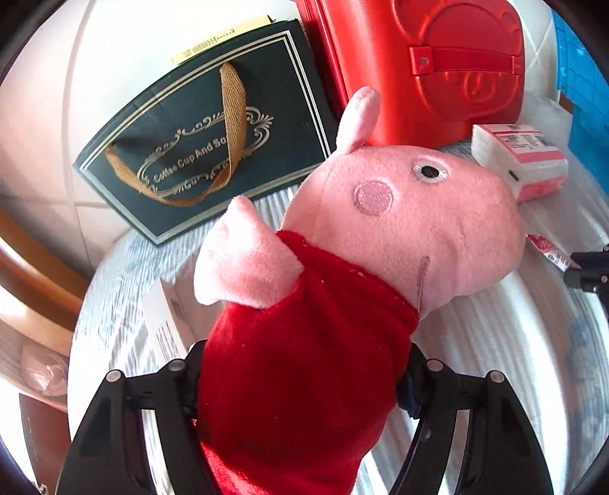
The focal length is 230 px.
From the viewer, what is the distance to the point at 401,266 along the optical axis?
0.233ft

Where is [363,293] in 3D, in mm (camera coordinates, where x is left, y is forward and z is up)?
(-18, 70, -11)

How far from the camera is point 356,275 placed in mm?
70

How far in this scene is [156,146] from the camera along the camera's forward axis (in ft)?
0.588

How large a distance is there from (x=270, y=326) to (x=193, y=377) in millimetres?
38

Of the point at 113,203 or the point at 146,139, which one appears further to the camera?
the point at 113,203

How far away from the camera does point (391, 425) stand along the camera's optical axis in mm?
114

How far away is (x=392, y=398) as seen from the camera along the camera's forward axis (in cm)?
6.7

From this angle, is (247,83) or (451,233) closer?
(451,233)

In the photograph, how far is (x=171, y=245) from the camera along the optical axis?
0.932 ft

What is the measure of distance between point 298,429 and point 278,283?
4.4cm

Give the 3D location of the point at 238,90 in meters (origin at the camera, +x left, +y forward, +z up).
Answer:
(0.055, 0.155, 0.140)

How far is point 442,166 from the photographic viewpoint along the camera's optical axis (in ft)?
0.239

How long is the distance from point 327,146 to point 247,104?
0.325 feet

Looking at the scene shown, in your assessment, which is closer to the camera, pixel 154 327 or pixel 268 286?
pixel 268 286

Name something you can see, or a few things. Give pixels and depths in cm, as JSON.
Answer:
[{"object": "gold ribbon handle", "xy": [235, 120], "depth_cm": 17.1}, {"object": "red dress", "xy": [343, 274], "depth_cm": 7.1}]

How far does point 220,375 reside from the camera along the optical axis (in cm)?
6.1
